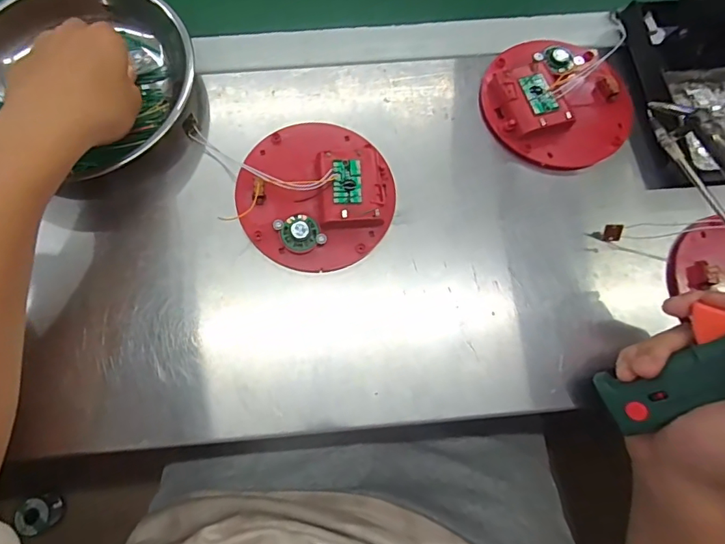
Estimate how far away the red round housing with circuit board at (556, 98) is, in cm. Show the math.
Edges: (479, 105), (633, 105)
Actual size ~ 12.7 cm
Size in pixels = 633 - 479 = 154 px
Focal length ~ 470 px
Depth = focal length * actual size / size in pixels = 470 * 12.7 / 154 = 38.8 cm
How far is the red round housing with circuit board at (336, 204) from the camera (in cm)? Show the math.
Edges: (234, 197), (395, 197)
Actual size ~ 12.5 cm
Size in pixels = 395 - 234 = 161 px
Depth = focal length * actual size / size in pixels = 470 * 12.5 / 161 = 36.5 cm
